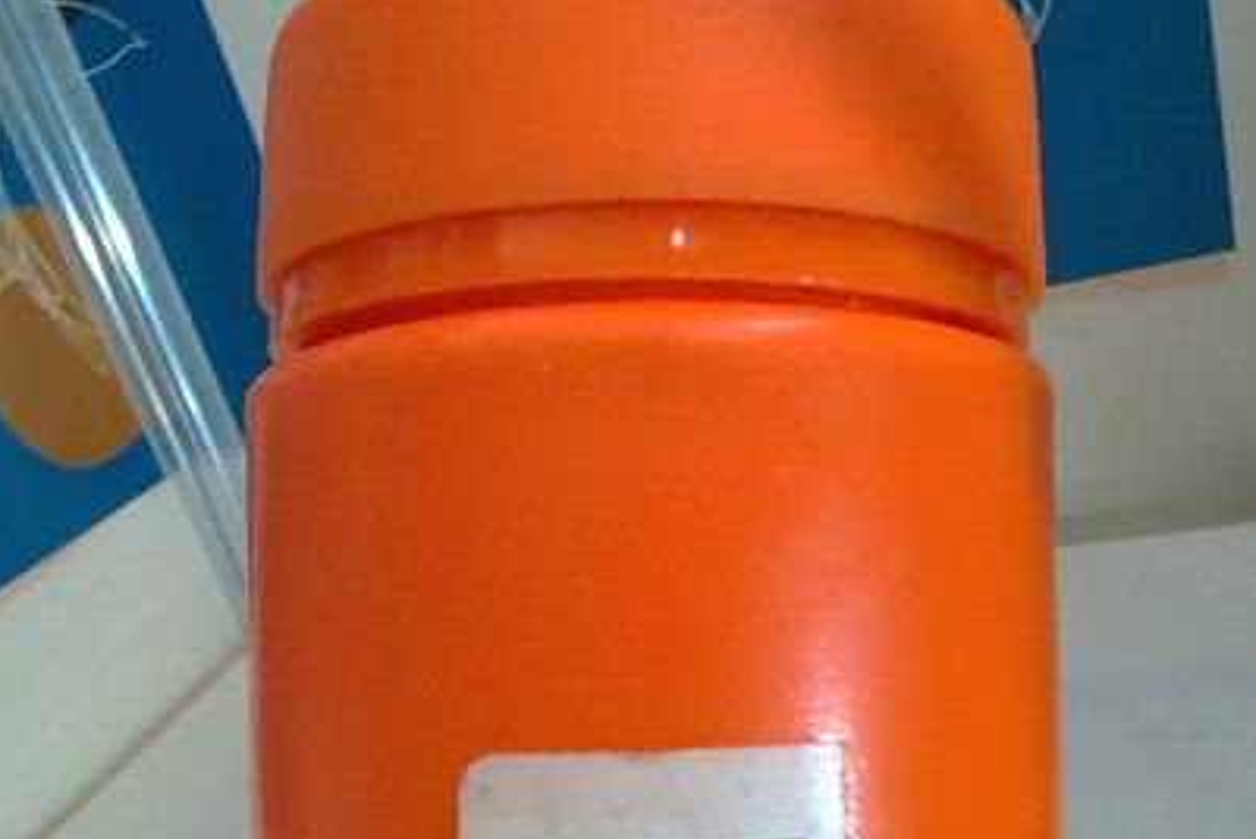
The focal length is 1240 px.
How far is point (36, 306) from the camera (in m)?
0.753
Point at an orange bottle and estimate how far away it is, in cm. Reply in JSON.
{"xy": [645, 576], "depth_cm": 5.8}
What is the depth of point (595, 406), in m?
0.058
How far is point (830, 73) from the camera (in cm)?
6.1
